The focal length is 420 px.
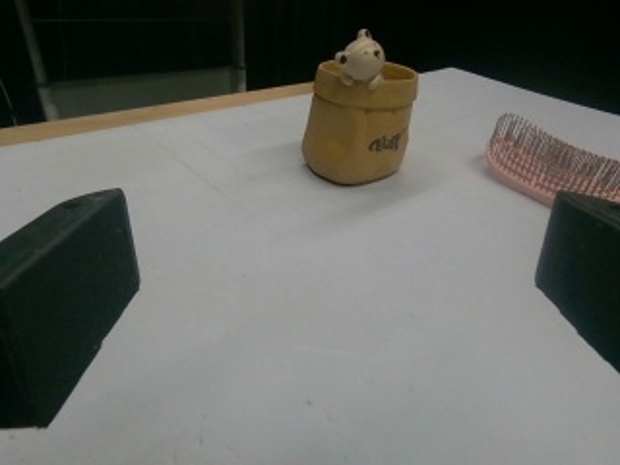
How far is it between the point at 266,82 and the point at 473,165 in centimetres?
216.9

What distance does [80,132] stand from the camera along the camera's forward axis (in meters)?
0.37

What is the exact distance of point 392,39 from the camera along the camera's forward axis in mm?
1514

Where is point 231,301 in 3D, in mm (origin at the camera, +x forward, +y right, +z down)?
(210, -39, 34)

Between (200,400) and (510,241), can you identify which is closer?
(200,400)

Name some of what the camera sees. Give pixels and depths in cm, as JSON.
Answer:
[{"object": "hairbrush", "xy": [574, 165], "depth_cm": 32.2}, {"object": "small tan pouch-shaped pot", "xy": [357, 121], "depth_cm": 29.4}]

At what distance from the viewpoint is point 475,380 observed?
0.18 metres

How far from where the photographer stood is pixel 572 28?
3.671 feet

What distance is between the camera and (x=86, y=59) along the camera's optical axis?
1.50m

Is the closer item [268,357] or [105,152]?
[268,357]

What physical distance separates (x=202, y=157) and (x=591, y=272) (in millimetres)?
315

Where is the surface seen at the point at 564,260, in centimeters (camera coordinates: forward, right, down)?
(8.0, 4.9, 0.5)

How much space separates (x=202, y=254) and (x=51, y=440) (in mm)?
115

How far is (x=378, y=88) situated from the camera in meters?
0.29

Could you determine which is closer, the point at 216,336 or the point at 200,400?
the point at 200,400

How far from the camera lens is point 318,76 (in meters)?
0.30

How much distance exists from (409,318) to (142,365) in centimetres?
12.4

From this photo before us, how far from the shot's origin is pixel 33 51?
53.42 inches
